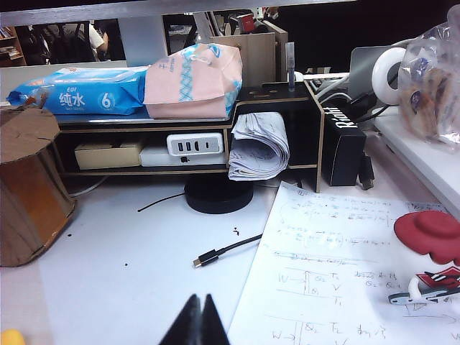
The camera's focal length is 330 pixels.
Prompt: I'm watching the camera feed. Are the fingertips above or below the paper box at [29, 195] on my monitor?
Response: below

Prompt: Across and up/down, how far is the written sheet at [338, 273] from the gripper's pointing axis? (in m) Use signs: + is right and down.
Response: (0.110, 0.177)

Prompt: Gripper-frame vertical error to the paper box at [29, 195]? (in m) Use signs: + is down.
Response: 0.130

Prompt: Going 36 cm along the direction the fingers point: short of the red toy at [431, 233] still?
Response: no

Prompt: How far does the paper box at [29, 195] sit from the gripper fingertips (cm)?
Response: 34.5

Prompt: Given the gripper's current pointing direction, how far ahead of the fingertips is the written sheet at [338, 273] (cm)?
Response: 16.7

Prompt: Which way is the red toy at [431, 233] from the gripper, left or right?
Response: right

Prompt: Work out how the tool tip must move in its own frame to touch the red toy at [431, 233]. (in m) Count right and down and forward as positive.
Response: (0.168, 0.102, 0.144)

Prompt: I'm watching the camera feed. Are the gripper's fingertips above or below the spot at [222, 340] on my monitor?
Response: above

